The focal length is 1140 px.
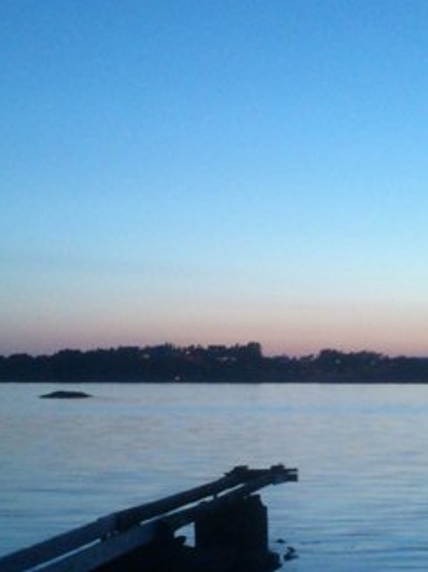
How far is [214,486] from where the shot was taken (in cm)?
2089

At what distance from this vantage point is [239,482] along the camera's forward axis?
22.6 metres

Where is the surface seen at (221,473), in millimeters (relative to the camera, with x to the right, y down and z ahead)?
(220, 5775, 34846)

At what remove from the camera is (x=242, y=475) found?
23.4 metres

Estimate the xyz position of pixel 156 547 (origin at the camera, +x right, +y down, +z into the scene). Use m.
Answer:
(-0.88, 3.97, 17.11)

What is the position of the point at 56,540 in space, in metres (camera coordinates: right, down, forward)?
(-1.93, 3.11, 13.81)

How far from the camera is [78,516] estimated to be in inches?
970

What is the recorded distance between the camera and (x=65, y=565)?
40.6 feet

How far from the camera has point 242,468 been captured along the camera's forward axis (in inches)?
954

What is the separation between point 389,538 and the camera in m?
20.9

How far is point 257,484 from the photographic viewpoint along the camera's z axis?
74.3ft

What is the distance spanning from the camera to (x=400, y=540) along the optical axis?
20586 millimetres
